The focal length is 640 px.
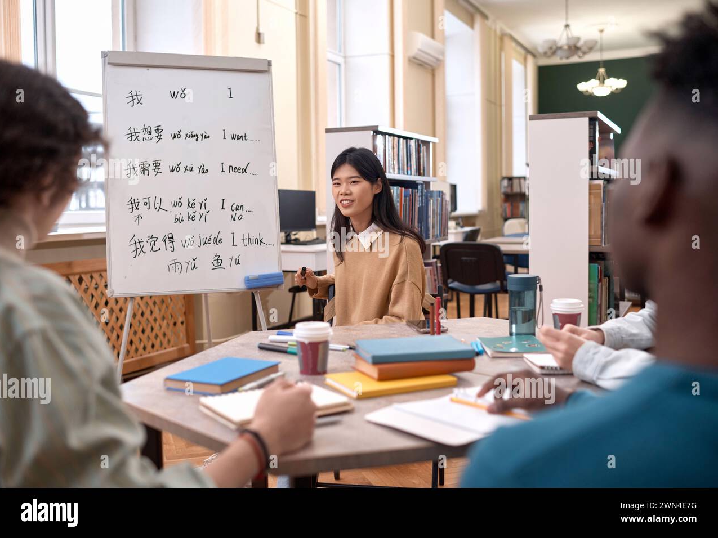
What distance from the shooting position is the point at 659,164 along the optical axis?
1.95 ft

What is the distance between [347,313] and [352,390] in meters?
1.47

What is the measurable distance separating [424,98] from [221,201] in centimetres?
601

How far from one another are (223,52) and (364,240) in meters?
2.58

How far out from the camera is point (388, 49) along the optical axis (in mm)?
7024

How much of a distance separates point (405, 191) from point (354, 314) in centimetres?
178

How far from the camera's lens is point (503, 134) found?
11025 millimetres

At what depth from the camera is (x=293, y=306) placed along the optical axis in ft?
18.0

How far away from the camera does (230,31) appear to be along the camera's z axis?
15.7 feet

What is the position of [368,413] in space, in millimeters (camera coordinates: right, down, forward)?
(18, 270, 1187)

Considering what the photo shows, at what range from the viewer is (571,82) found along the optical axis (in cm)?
1277

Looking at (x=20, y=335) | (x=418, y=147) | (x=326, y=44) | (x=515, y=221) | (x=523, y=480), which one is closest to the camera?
(x=523, y=480)

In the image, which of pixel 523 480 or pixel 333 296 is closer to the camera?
pixel 523 480

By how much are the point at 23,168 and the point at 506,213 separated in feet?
35.3

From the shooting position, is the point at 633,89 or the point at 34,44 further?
the point at 633,89

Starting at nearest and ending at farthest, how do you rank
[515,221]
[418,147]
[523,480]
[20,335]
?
[523,480] → [20,335] → [418,147] → [515,221]

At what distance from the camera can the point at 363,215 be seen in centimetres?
279

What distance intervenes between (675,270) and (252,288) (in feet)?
7.74

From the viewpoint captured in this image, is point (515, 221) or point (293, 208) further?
point (515, 221)

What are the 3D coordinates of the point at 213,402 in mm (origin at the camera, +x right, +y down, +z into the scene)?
(-272, 248, 1183)

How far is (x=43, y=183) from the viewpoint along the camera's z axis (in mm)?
832

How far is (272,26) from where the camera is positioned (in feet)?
17.4

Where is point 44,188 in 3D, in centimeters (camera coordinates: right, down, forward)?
(-42, -11, 84)
